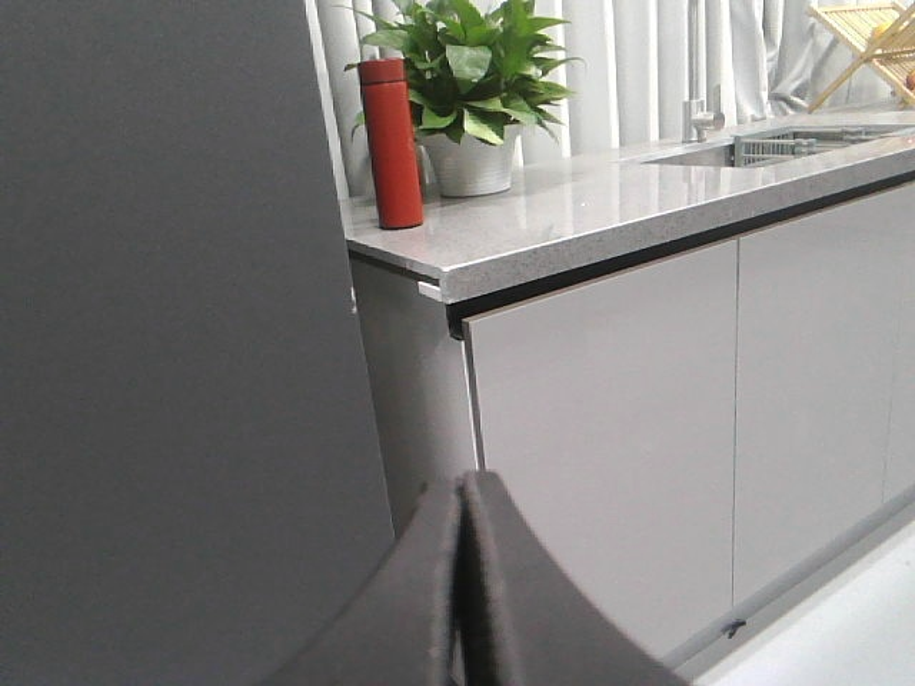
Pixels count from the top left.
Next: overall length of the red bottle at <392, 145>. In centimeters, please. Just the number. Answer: 23
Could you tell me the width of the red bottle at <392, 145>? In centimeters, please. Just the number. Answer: 6
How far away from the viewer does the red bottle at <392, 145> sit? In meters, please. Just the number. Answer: 0.99
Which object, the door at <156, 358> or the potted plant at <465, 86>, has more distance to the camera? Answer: potted plant
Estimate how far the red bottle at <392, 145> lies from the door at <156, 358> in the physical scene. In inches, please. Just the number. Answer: 21
